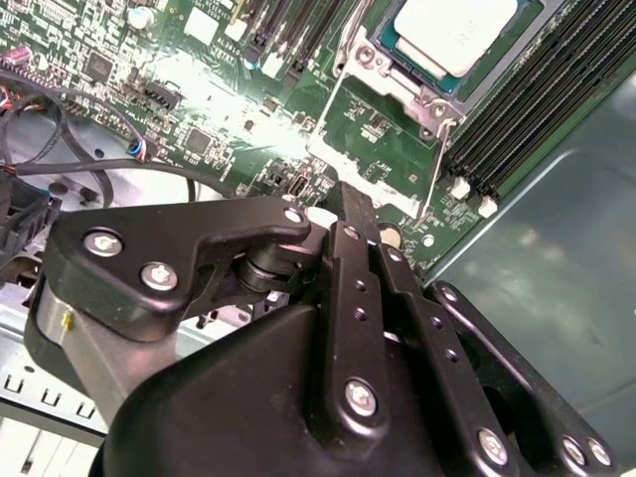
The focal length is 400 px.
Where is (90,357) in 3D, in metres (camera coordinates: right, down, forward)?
(-0.040, 0.021, 0.068)

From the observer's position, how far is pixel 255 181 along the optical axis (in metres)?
0.230

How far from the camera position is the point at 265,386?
0.221 feet

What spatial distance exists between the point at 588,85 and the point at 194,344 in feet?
0.755

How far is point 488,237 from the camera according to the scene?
0.229 m

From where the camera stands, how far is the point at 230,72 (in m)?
0.198

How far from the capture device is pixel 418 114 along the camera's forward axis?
19.6 centimetres

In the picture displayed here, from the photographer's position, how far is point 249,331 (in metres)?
0.078

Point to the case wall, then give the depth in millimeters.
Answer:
[537,258], 191 millimeters

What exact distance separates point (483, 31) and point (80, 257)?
187 millimetres

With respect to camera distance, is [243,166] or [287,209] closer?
[287,209]

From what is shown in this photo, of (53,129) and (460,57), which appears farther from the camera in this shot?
(53,129)

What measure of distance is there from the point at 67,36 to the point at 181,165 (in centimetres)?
8.1

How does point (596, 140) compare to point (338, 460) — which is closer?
point (338, 460)

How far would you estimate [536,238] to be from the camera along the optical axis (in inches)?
7.78

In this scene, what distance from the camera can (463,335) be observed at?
0.372 feet

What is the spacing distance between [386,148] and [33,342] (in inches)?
7.13

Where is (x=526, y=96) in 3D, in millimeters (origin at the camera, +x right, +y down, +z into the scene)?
(105, -70, 196)
